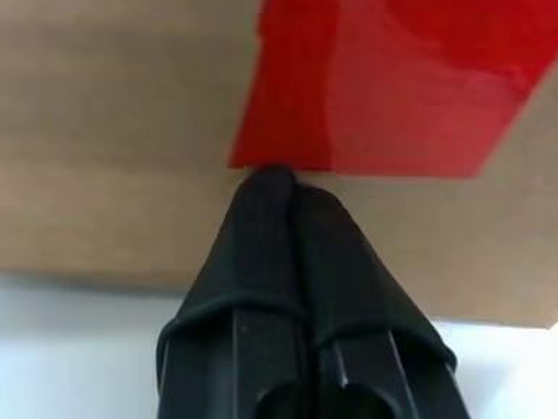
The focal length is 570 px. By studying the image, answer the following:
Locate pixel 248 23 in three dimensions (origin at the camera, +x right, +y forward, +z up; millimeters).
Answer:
(-4, 67, 22)

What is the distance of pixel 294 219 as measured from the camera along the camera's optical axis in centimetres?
7.5

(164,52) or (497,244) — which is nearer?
(164,52)

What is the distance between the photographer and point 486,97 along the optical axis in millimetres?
82

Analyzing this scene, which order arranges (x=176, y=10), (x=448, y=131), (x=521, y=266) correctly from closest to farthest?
(x=176, y=10) < (x=448, y=131) < (x=521, y=266)

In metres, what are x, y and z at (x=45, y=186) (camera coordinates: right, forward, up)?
(-0.035, 0.083, 0.003)

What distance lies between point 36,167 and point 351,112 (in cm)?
4.6

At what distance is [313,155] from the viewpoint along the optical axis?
0.09 meters

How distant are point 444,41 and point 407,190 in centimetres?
2.9

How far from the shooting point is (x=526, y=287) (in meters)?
0.12

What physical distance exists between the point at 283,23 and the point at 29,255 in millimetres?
61

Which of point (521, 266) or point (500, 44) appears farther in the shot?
point (521, 266)

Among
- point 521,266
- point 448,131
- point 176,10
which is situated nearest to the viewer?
point 176,10

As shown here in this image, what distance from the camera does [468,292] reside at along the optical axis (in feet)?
0.41

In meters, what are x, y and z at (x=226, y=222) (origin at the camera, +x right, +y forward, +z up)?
(-0.007, 0.074, -0.002)

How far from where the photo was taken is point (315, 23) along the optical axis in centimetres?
6.8

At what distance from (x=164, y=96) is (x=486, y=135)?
0.05 metres

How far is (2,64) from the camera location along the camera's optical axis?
0.220 feet

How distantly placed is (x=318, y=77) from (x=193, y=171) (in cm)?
2.4

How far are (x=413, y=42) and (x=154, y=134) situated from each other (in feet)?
0.12

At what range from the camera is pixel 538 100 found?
85 millimetres

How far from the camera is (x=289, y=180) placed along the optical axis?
0.08m
